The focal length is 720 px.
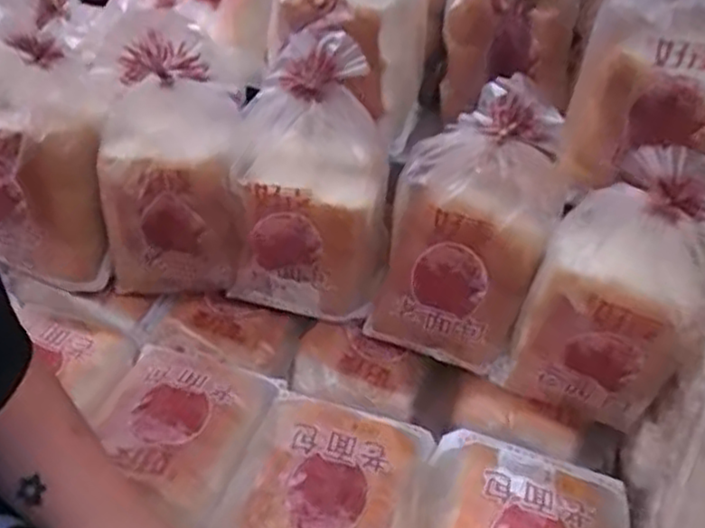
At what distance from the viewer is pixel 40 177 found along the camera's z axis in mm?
672

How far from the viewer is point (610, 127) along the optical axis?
654 millimetres

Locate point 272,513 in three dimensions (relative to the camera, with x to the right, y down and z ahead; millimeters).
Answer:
(-63, 197, 569)

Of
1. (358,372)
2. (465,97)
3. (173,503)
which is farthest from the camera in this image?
(465,97)

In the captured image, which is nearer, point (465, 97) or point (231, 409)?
point (231, 409)

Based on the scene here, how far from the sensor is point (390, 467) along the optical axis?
0.610 m

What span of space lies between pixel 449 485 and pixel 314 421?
129mm

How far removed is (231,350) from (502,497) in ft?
0.939

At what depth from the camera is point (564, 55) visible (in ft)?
2.331

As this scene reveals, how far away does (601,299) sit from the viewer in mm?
563

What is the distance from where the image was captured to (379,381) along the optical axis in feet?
2.206

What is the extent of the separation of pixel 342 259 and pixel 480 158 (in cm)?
15.4

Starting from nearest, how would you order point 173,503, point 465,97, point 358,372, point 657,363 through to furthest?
point 173,503 → point 657,363 → point 358,372 → point 465,97

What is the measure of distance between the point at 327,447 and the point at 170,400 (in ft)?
0.458

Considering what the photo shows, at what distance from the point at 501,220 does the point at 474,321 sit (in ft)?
0.325

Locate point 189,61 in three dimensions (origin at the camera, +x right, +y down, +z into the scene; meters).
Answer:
(-0.143, -0.178, 0.633)

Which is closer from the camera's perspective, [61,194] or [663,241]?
[663,241]

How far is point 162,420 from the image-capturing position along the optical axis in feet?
1.952

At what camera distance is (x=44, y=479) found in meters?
0.440

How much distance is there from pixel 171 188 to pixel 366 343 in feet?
0.788

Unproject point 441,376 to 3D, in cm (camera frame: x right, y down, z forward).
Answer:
(8.7, 11.0, 70.6)

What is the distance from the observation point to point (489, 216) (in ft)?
2.004

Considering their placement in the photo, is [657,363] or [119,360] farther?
[119,360]
